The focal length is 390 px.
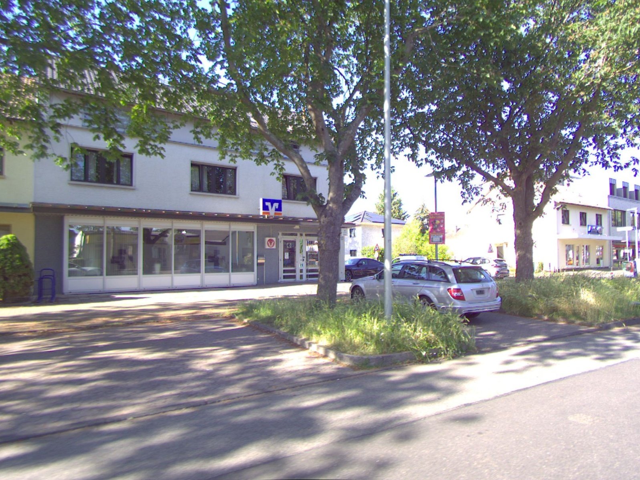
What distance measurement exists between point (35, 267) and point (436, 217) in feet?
48.7

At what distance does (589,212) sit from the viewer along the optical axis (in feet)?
133

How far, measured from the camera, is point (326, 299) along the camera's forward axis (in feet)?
27.6

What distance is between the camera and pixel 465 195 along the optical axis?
1398 centimetres

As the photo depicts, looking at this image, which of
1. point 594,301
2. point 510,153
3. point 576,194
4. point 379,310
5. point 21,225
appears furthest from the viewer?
point 576,194

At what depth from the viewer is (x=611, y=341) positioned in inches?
285

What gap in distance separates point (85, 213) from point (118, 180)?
2168mm

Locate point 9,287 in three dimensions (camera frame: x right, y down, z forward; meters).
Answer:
(-8.90, 1.29, 11.06)

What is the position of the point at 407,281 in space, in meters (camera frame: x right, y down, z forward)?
(2.23, 1.02, 10.14)

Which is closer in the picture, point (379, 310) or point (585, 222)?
point (379, 310)

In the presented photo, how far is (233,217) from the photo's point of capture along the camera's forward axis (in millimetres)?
16812

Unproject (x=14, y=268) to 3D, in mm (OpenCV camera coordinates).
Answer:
(-8854, 778, 11167)

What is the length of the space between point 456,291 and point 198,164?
1317 centimetres

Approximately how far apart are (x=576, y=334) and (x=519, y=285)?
3775mm

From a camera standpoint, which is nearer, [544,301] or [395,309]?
[395,309]

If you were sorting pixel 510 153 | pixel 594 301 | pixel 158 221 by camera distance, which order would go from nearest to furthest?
pixel 594 301 → pixel 510 153 → pixel 158 221

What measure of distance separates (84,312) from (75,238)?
5.75 m

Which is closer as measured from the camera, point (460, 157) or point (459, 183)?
point (460, 157)

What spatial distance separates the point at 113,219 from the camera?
15.0m

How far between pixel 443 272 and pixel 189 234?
2008 centimetres

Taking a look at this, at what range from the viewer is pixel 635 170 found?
12.9 m

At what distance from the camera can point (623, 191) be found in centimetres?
4605

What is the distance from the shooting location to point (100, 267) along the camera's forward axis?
14748 millimetres
